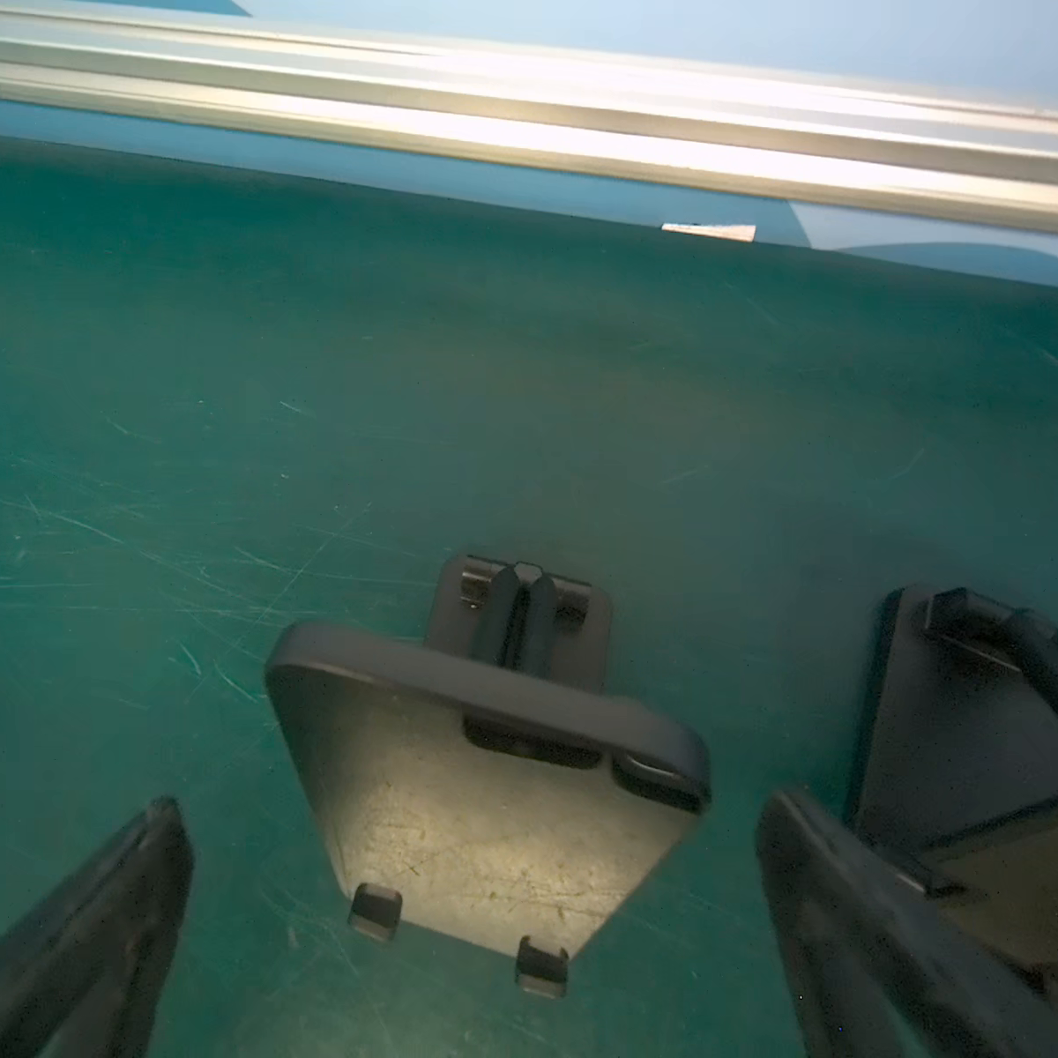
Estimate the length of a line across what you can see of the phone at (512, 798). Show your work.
Actual span ≈ 12.0 cm
Edge pixels: (433, 608), (577, 951)
Span in pixels = √((577 − 433)² + (951 − 608)²) = 372 px
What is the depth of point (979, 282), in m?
0.294
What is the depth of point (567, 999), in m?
0.196
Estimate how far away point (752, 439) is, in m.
0.269
